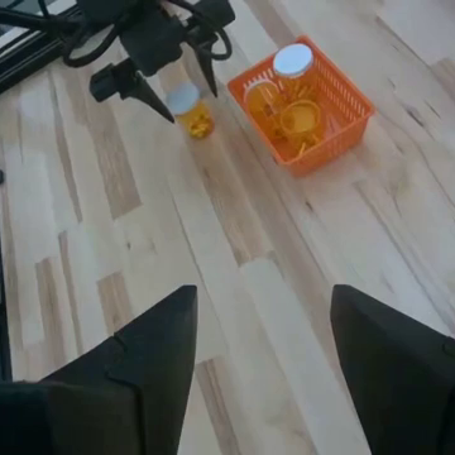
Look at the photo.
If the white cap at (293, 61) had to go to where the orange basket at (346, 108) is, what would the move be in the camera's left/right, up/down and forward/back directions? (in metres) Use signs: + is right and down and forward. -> (+0.063, +0.050, +0.009)
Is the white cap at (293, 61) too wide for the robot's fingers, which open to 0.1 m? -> No
